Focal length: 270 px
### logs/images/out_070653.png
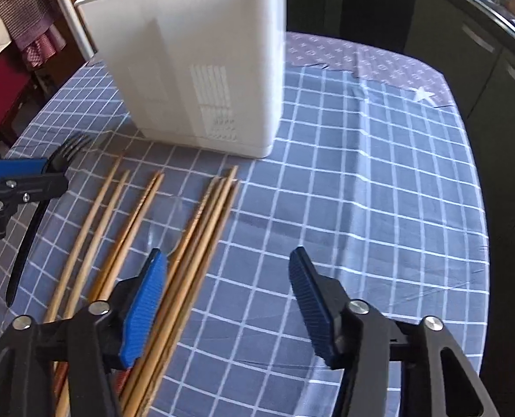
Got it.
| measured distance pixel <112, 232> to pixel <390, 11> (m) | 1.167 |
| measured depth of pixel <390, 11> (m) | 0.764 |
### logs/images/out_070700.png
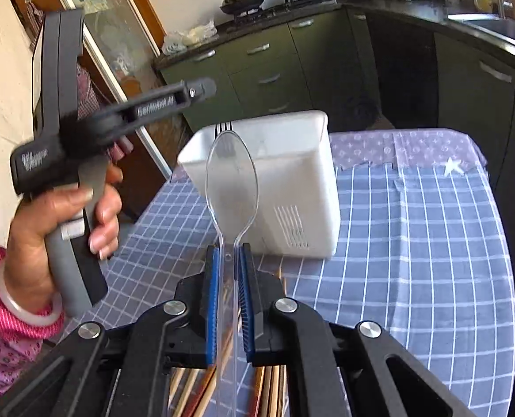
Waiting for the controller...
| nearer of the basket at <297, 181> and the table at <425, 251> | basket |
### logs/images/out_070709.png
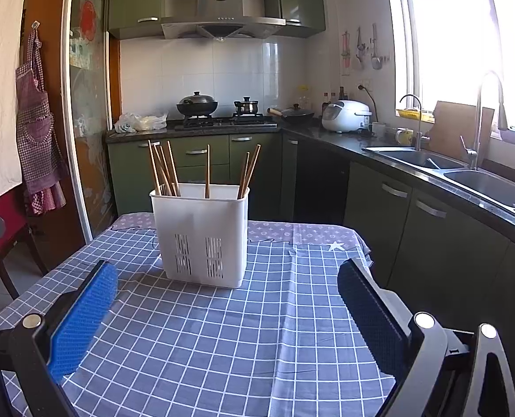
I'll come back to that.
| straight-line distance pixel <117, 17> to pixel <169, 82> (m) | 0.770 |
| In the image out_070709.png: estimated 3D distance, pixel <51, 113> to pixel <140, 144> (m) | 0.745 |
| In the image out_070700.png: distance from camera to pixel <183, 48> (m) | 1.595 |
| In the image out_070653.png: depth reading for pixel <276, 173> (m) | 0.232 |
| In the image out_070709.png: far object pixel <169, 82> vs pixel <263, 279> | pixel <169, 82> |
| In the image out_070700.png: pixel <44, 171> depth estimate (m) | 0.117 |
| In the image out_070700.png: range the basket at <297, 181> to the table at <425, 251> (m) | 0.184 |
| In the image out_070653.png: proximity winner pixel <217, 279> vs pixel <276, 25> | pixel <276, 25> |
